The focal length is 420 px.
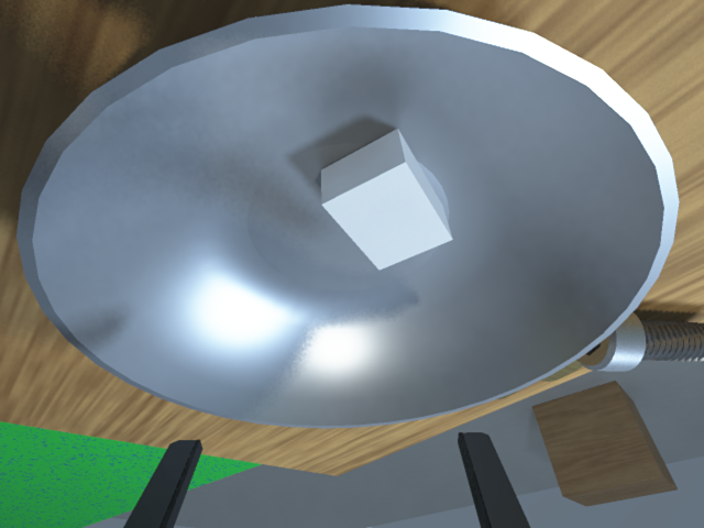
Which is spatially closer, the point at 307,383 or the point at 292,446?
the point at 307,383

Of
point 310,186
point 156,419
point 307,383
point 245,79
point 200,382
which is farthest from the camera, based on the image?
point 156,419

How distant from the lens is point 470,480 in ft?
0.358

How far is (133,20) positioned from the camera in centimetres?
10.3

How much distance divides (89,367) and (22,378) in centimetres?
4.1

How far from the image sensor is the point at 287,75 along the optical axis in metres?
0.096

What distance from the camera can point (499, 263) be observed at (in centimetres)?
16.1

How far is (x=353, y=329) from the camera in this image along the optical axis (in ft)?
0.634

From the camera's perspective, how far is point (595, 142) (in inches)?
3.83

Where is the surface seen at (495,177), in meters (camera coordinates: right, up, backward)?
(0.046, 0.027, -0.134)

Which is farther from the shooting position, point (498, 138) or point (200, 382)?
point (200, 382)

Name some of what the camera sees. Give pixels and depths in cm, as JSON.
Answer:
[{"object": "bolt", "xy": [656, 342], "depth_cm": 19.7}, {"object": "block", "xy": [385, 201], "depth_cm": 12.3}, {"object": "bowl", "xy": [265, 282], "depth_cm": 17.4}]

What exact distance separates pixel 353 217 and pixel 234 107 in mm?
45

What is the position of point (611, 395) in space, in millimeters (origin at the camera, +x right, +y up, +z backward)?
(1332, -676, -2171)

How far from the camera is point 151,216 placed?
0.128m

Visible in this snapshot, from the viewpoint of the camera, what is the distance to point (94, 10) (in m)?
0.101

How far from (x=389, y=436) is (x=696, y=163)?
0.271m

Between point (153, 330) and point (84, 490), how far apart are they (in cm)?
36.9
